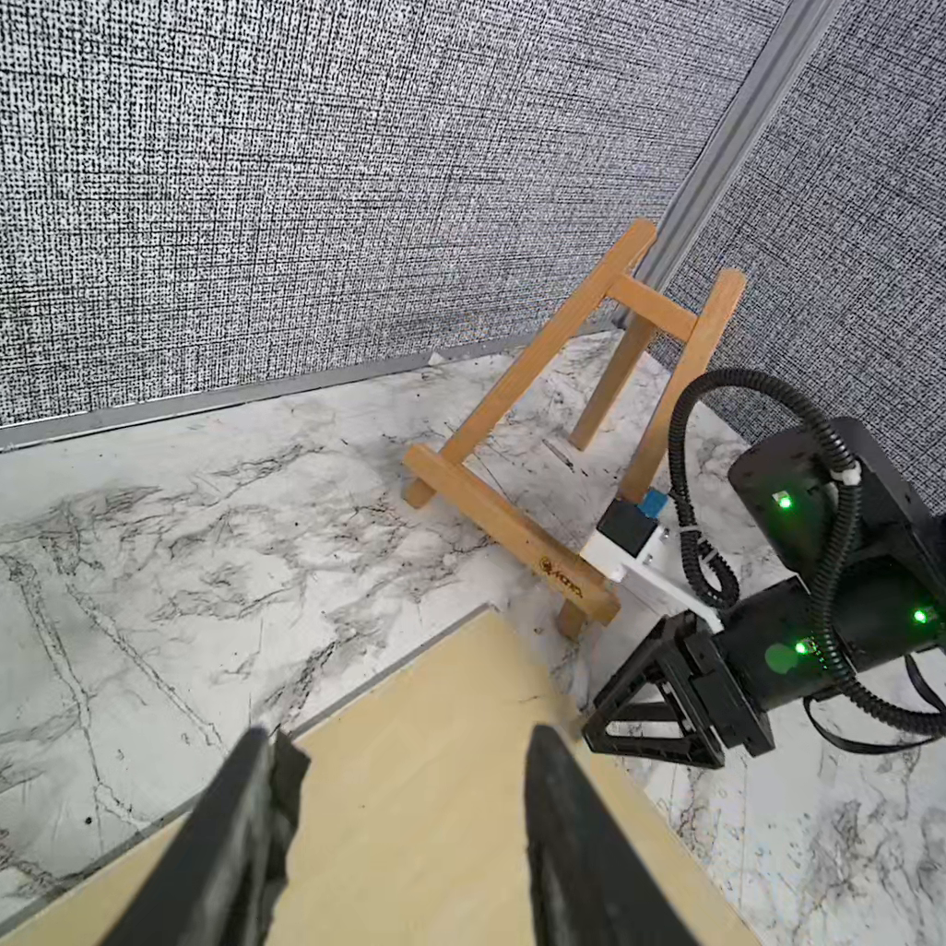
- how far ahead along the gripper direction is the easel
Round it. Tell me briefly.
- 35 centimetres in the pointing direction.
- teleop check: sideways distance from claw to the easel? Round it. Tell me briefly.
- 19 centimetres right to line up with the easel.
